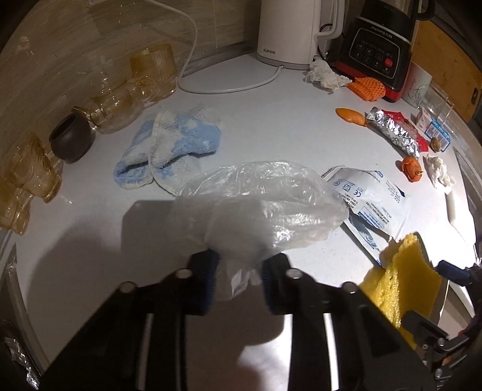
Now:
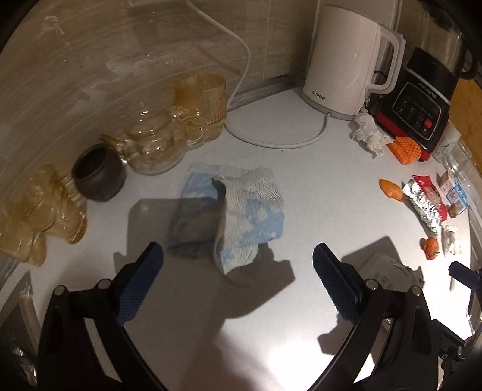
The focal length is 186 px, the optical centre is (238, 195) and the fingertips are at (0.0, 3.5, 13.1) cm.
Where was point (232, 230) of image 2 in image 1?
[163, 141]
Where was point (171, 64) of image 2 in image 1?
[127, 43]
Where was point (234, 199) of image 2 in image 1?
[165, 115]
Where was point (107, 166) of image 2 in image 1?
[75, 126]
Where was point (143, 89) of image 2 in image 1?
[106, 66]
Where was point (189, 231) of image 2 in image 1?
[133, 154]
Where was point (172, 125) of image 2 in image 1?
[128, 87]
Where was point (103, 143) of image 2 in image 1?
[74, 113]
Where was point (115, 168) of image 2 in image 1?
[83, 129]
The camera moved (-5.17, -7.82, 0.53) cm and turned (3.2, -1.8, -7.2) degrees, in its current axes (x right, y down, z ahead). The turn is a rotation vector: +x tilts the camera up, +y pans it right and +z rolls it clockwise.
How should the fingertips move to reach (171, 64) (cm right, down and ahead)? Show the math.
In image 1: (127, 43)
Lens distortion: too large to triangulate
Depth by eye ≈ 19.8 cm
Right of the camera ≈ -9.3 cm
Down from the camera ≈ -18.3 cm
Offset = (right, down, depth) - fingertips = (-9.3, -18.3, 19.8) - (0.0, 3.5, 13.1) = (-9.3, -21.8, 6.7) cm
Between the fingers? no
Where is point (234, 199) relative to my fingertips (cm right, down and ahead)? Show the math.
In image 1: (165, 115)
Lens distortion: too large to triangulate
Depth by eye ≈ 15.4 cm
Right of the camera = (x - centre x) · depth / focal length = (234 - 238) · 15.4 / 186 = -0.3 cm
Down from the camera = (y - centre y) · depth / focal length = (199 - 195) · 15.4 / 186 = 0.3 cm
Offset = (right, down, depth) - fingertips = (-0.3, 0.3, 15.4) - (0.0, 3.5, 13.1) = (-0.3, -3.2, 2.3) cm
Between the fingers? no
